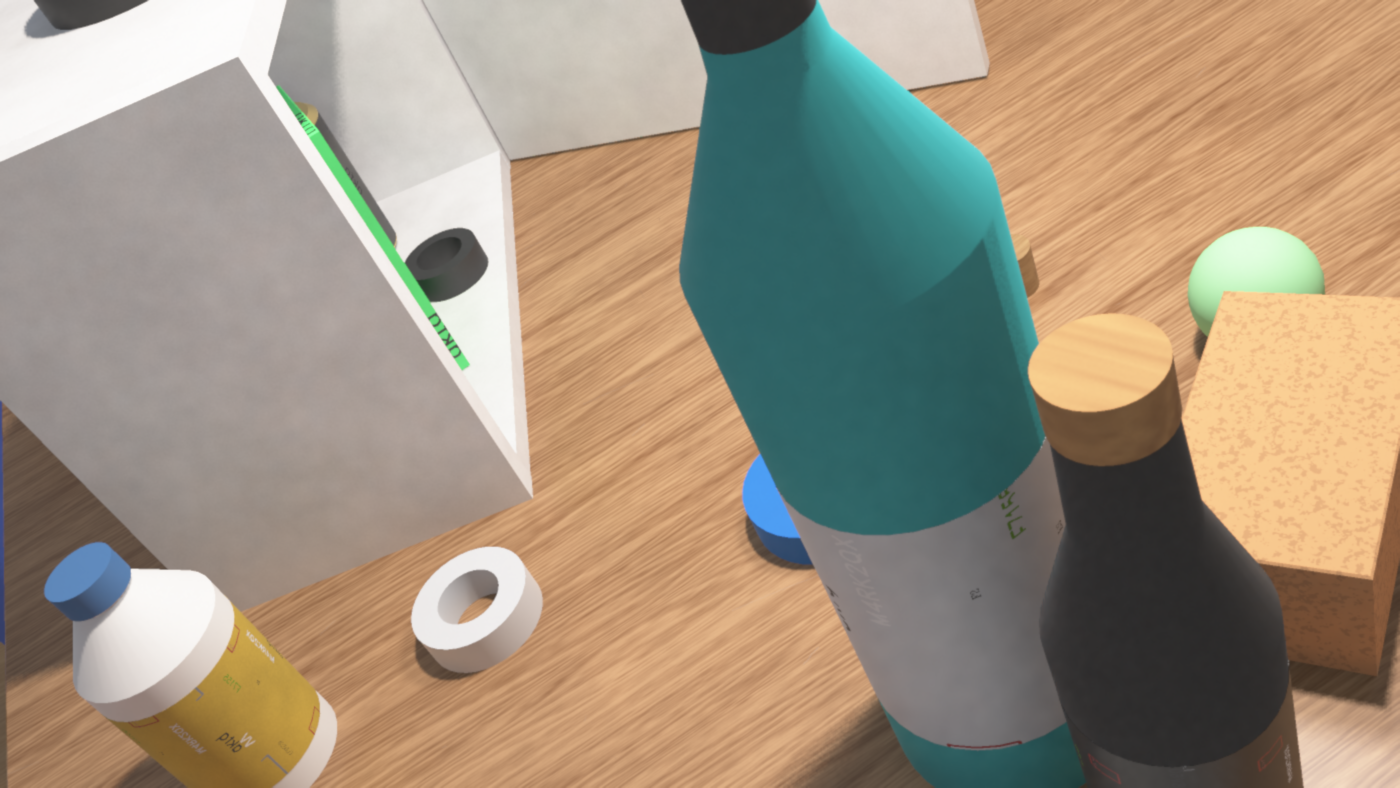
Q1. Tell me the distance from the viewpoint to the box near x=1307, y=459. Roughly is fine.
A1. 46 centimeters

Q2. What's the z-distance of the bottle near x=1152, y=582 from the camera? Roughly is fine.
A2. 30 centimeters

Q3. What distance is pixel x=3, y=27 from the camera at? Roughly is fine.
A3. 68 centimeters

